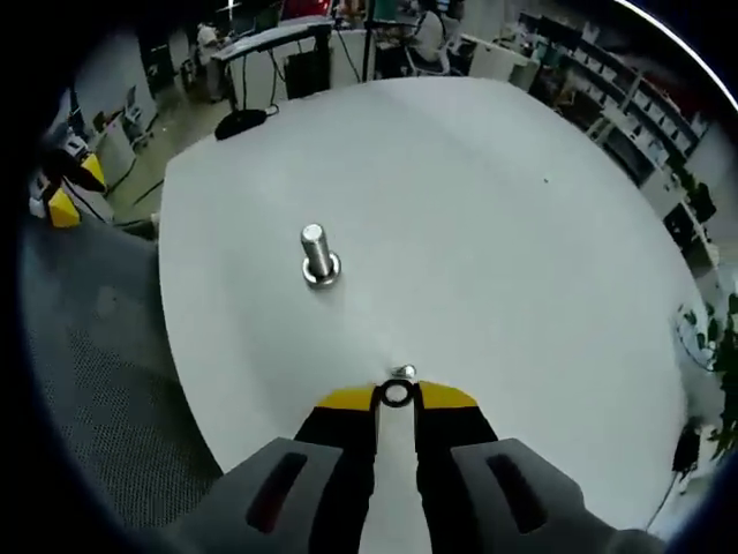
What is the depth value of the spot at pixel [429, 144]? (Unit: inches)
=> 13.5
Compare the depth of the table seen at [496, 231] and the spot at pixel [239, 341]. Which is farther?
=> table seen at [496, 231]
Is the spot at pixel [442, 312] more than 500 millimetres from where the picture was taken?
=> No
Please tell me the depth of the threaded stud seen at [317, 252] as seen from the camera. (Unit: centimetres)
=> 17.9
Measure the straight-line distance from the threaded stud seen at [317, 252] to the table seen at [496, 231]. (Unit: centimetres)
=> 21.0
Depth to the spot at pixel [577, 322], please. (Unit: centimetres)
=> 22.5
